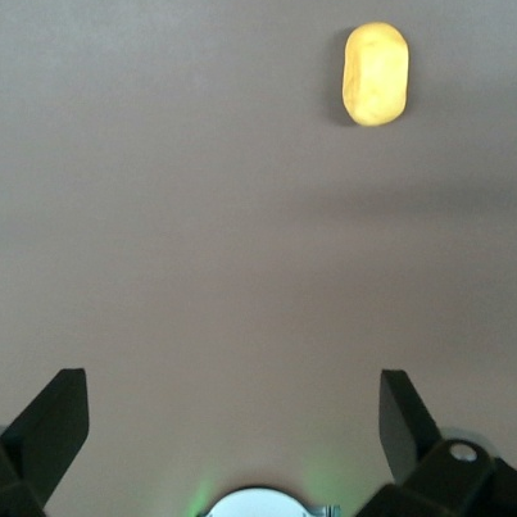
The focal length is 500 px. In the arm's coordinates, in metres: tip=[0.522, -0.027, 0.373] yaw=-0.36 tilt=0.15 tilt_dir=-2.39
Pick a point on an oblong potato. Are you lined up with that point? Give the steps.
Oblong potato: at (376, 73)
Going straight down, the gripper lands at: (279, 195)
Offset right in the image: about 0.091 m
Offset up in the image: about 0.120 m
Image right, in the arm's axes = (cos(yaw), sin(yaw)) = (cos(-0.36), sin(-0.36)) = (0.936, -0.352)
Image up, in the arm's axes = (-sin(yaw), cos(yaw)) = (0.352, 0.936)
Move = offset right * image right + offset up * image up = 0.091 * (0.936, -0.352) + 0.120 * (0.352, 0.936) = (0.127, 0.080) m
New position = tip + move = (0.522, -0.027) + (0.127, 0.080) = (0.649, 0.053) m
Length of the move = sqrt(0.127^2 + 0.080^2) = 0.150 m
Lined up (within 0.02 m)? 0.150 >= 0.02, so no
